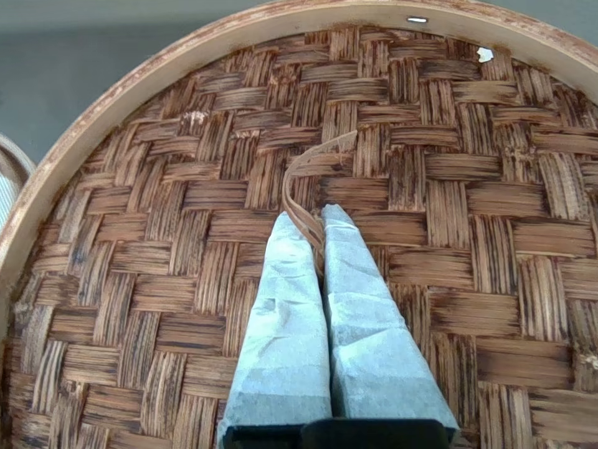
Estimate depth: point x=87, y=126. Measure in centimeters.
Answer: 19.3
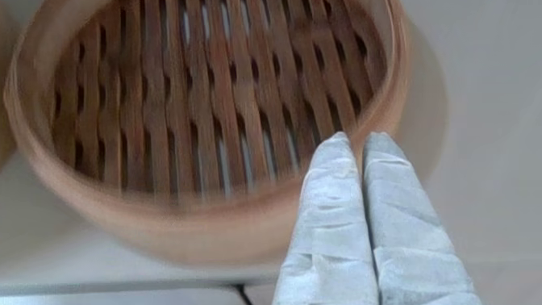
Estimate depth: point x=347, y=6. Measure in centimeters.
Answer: 43.2
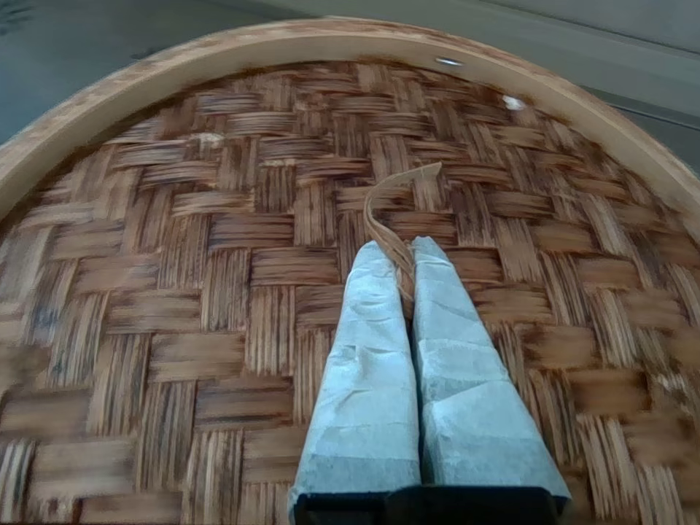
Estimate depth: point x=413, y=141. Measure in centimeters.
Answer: 19.4
